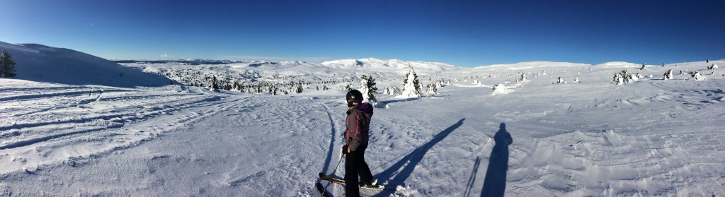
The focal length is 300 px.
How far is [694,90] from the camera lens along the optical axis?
16.5 metres

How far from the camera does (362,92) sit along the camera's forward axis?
25.4m

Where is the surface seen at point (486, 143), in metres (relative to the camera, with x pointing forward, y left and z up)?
(8.45, -3.52, -1.28)

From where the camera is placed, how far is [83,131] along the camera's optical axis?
793cm

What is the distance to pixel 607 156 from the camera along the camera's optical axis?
19.8 ft

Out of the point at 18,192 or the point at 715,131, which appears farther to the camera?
the point at 715,131

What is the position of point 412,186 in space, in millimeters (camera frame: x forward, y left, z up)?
(5746, -962, -1692)

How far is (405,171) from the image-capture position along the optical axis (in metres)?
6.59

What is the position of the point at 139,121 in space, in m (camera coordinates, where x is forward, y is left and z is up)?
(10.19, 7.61, -0.77)

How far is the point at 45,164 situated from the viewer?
5.38 metres

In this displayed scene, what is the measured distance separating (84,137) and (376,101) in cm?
1660

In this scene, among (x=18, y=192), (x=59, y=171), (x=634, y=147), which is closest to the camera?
(x=18, y=192)

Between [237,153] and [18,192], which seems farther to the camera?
[237,153]

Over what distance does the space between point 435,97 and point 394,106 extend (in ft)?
26.6

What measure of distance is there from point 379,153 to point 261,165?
3087 millimetres

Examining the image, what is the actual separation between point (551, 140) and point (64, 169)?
10.4 m

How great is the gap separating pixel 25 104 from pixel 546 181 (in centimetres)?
1631

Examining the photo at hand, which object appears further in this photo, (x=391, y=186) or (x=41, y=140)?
(x=41, y=140)

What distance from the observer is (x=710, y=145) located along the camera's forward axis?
5691 mm

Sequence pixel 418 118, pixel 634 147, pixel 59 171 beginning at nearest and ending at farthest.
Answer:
pixel 59 171, pixel 634 147, pixel 418 118

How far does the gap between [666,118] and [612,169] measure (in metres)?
5.27

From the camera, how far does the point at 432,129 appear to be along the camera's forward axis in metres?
11.5

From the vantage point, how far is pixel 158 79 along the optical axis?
34938 millimetres
